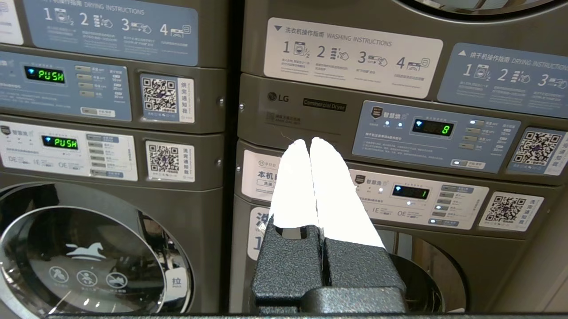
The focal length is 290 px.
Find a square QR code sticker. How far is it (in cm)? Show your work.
Position in the image: (511, 208)
Edges: (485, 208), (535, 214)
Apparent size = √((535 - 485)² + (214 - 208)²) = 50 px
Actual size ≈ 10.7 cm
Distance = focal length × actual size / apparent size = 290 × 10.7 / 50 = 62.1 cm
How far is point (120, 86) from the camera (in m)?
0.535
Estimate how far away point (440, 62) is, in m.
0.466
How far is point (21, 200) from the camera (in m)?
0.650
